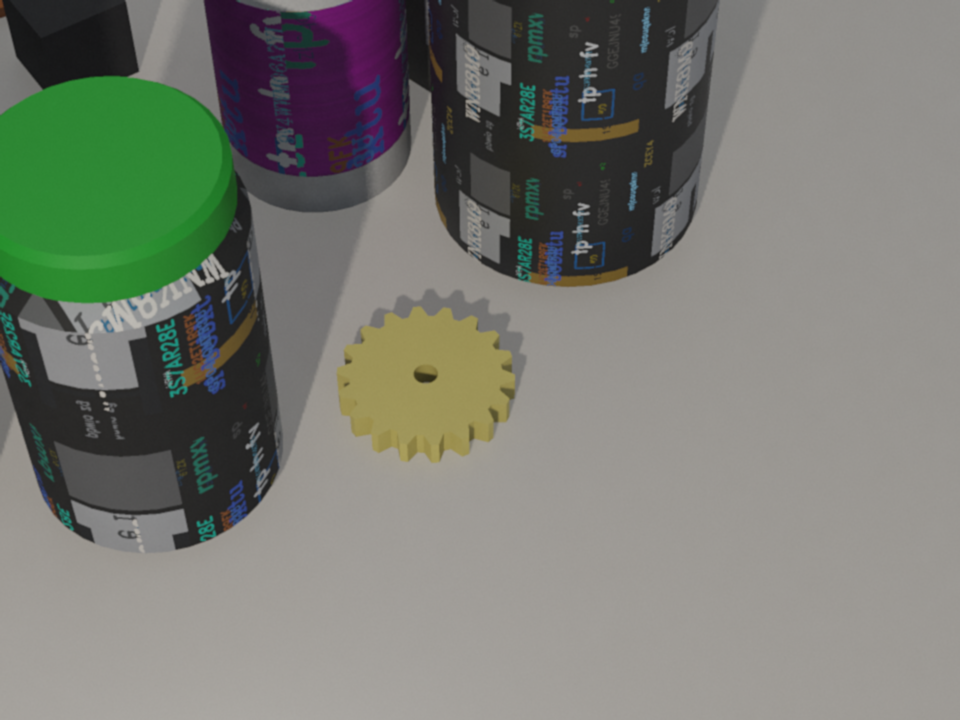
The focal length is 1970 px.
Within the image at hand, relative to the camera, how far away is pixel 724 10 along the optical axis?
634 millimetres

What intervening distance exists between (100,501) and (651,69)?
0.173 meters

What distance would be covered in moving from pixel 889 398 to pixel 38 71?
0.275 meters

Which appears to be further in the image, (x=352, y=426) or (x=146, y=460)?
(x=352, y=426)

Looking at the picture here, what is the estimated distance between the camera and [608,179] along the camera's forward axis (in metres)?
0.521

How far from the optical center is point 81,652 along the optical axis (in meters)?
0.486

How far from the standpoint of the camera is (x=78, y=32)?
593 millimetres

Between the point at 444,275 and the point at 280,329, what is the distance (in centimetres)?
5.0

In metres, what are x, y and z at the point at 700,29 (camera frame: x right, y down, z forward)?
(0.056, -0.084, 0.500)

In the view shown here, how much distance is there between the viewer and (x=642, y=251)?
549 millimetres

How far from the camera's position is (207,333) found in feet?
1.460

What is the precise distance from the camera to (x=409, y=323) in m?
0.542

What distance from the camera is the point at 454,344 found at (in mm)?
537

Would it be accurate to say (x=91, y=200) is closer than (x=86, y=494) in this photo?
Yes

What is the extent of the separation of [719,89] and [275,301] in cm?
15.7

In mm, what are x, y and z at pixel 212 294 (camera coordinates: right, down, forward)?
(-59, -15, 438)

